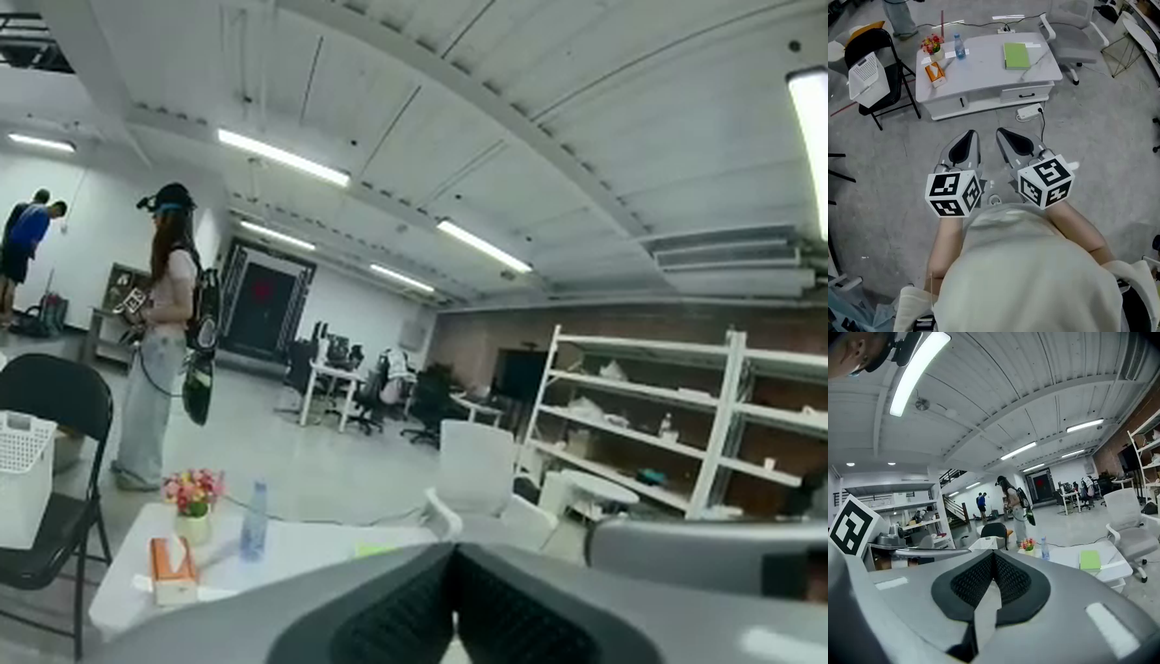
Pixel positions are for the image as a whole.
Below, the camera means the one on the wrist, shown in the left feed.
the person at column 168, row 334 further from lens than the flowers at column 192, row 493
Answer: yes
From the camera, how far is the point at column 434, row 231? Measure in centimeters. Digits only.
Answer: 402.8
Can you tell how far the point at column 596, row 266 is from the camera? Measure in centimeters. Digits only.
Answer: 366.5
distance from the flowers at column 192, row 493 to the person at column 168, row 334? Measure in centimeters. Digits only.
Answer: 111.2
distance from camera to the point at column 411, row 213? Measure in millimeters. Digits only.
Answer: 3893
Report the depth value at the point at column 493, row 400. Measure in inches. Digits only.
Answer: 193.2
